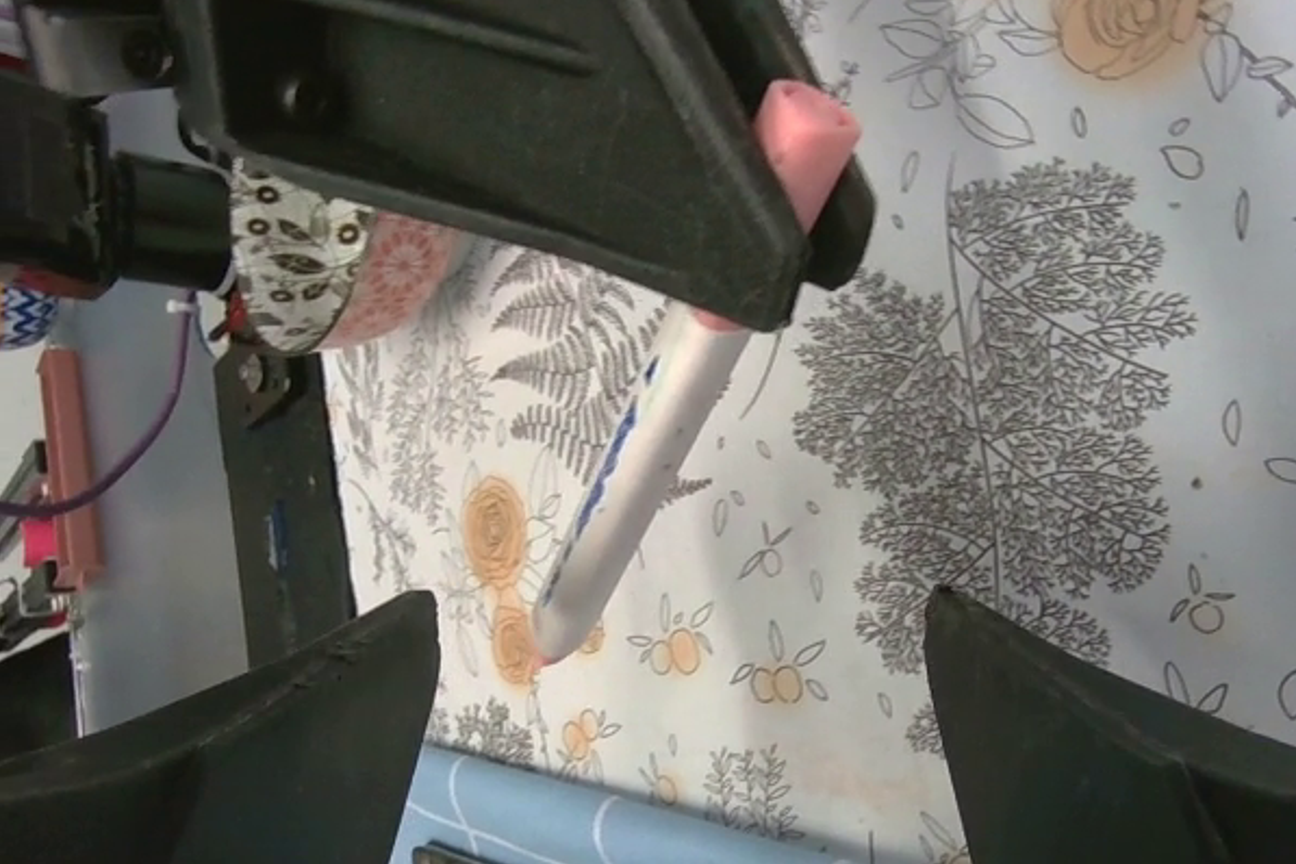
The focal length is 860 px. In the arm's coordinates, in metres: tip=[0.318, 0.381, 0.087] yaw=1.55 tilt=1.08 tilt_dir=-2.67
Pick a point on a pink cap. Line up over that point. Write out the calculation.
Pink cap: at (808, 131)
Where the gripper would land: (882, 585)
Offset right in the image ≈ 0.046 m, after correcting for the viewing angle (in raw pixels, the point is left of the landing spot)
Offset up in the image ≈ 0.061 m
Image right, in the arm's axes = (cos(yaw), sin(yaw)) = (cos(1.55), sin(1.55)) = (0.021, 1.000)
Image up, in the arm's axes = (-sin(yaw), cos(yaw)) = (-1.000, 0.021)
Move = offset right × image right + offset up × image up = 0.046 × (0.021, 1.000) + 0.061 × (-1.000, 0.021) = (-0.060, 0.047) m
Target = tip + move = (0.318, 0.381) + (-0.060, 0.047) = (0.258, 0.428) m
Length of the move = √((-0.060)² + 0.047²) = 0.076 m
Lined up before moving (within 0.02 m)? 0.076 ≥ 0.02, so no
